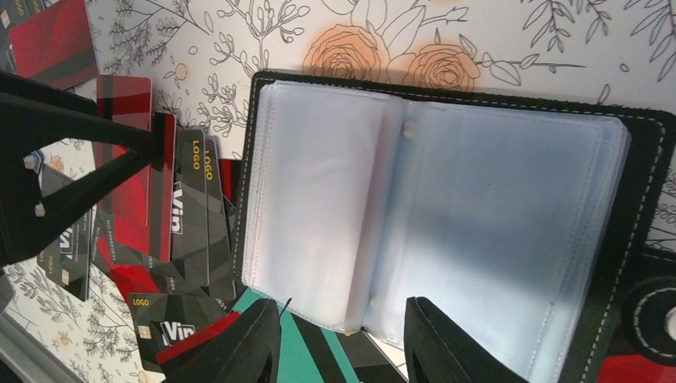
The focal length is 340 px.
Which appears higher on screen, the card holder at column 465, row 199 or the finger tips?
The card holder at column 465, row 199.
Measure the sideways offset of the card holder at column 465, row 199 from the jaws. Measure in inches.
1.6 inches to the right.
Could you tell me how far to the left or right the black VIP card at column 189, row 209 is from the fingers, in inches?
3.4 inches to the left.
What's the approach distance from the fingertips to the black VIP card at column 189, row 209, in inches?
3.7 inches.
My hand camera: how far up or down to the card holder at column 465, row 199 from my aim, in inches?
0.7 inches up.
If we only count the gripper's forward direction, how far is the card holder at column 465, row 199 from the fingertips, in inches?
1.4 inches.
